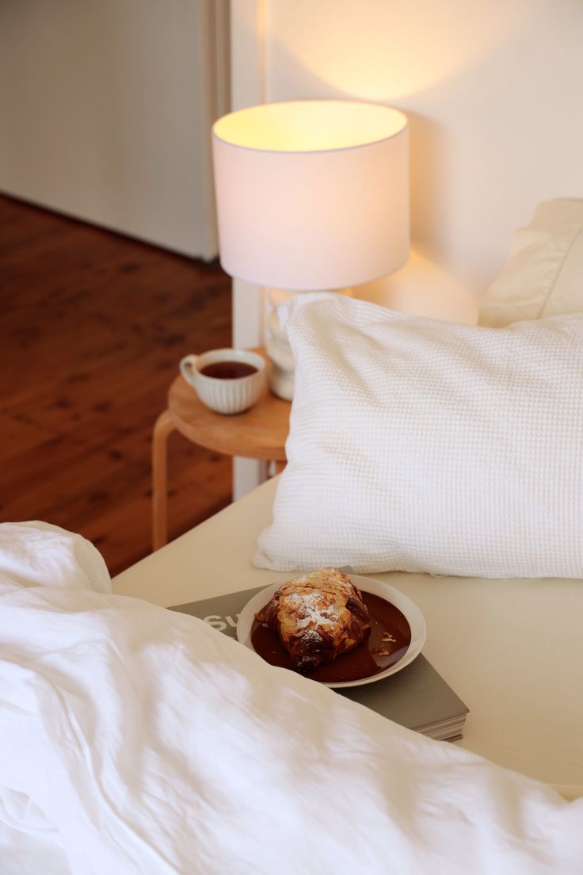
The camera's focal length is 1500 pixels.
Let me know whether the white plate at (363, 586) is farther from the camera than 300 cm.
No.
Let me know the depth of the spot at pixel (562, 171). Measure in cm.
The depth is 207.1 cm.
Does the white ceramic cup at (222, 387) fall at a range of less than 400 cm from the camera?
Yes.
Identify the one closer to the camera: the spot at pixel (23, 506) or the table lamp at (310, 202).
The table lamp at (310, 202).
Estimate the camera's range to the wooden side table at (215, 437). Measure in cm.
The depth is 214.3 cm.
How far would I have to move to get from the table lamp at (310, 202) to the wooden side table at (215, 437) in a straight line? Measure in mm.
Approximately 359 mm.
